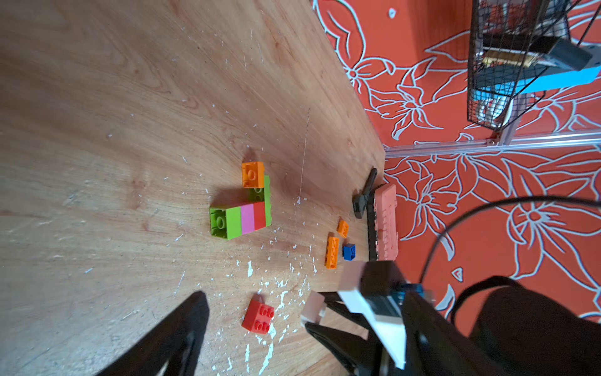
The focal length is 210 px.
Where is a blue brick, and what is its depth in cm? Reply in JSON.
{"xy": [349, 251], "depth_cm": 52.9}
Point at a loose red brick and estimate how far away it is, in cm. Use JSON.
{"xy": [259, 316], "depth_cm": 28.1}
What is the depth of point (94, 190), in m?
0.166
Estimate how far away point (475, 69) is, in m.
0.390
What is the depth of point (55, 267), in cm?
14.9
